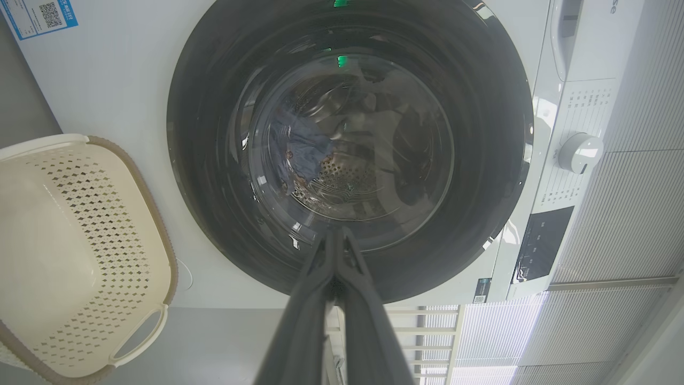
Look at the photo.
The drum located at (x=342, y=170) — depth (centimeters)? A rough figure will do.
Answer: 45
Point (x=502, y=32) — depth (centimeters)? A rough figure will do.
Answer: 28
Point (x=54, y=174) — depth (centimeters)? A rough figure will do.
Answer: 38
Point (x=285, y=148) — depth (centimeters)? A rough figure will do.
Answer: 44
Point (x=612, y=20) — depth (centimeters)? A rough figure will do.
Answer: 29
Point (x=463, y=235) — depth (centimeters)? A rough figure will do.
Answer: 39
